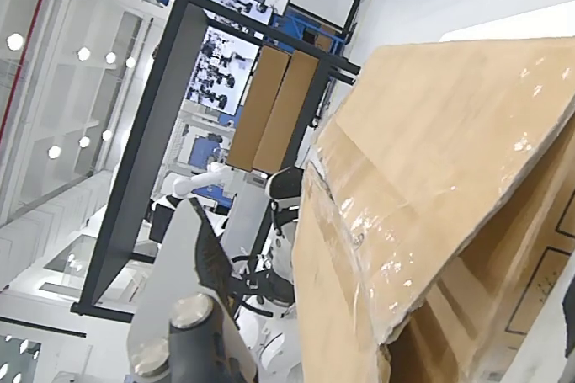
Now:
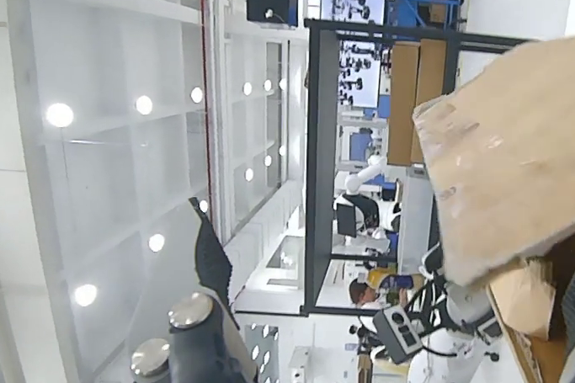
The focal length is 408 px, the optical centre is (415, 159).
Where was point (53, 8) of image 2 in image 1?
out of view
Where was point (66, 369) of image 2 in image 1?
out of view
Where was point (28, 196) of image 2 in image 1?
out of view
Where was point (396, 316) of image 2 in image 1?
hidden
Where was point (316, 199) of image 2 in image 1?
[125, 186]
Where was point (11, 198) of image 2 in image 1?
out of view
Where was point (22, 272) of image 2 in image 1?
out of view
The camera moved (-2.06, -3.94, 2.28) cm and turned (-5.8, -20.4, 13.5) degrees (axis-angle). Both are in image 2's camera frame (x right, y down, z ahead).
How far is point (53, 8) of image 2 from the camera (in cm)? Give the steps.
In image 1: out of view, so can't triangulate
Depth ≈ 325.7 cm
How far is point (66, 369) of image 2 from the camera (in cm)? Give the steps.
In image 1: out of view, so can't triangulate
Depth ≈ 336.0 cm
